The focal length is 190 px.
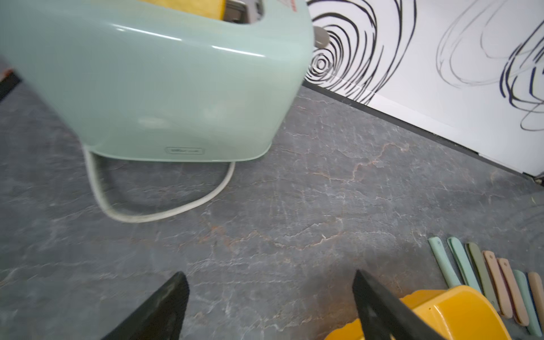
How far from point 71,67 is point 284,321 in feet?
0.930

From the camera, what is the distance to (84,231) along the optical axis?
0.195 metres

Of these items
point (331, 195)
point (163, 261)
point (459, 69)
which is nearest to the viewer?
point (163, 261)

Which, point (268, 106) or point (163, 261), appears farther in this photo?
point (163, 261)

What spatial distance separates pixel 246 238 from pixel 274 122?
138mm

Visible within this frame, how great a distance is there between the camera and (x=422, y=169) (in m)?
0.392

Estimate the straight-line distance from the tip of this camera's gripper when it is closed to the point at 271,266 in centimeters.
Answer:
15.2

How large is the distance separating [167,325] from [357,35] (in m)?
0.443

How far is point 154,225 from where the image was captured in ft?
0.706

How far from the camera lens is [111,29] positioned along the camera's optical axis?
0.357 feet

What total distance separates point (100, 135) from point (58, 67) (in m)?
0.072

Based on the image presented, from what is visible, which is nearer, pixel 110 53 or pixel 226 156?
pixel 110 53

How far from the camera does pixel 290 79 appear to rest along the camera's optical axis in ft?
0.525

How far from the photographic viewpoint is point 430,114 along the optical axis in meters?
0.454

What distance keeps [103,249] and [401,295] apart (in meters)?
0.378

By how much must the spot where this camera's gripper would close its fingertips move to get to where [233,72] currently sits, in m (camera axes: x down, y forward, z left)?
(-0.120, 0.046, 0.027)

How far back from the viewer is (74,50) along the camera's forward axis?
0.376 feet

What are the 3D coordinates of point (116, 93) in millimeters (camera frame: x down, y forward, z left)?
(-55, 142, 114)

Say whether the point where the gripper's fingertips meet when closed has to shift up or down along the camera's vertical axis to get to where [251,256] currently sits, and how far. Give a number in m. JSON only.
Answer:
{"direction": "down", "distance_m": 0.046}

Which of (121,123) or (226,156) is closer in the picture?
(121,123)

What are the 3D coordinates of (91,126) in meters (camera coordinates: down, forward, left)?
(-0.038, 0.171, 0.161)

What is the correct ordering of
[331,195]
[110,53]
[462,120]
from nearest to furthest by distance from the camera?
[110,53] → [331,195] → [462,120]

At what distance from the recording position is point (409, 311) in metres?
0.066

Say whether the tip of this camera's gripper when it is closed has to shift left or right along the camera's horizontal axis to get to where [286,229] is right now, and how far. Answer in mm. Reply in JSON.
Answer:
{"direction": "right", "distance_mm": 22}

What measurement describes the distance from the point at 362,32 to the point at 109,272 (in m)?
0.486

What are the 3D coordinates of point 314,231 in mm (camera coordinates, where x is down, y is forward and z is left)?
(79, 270, -63)

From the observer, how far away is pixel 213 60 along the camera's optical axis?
13.1 cm
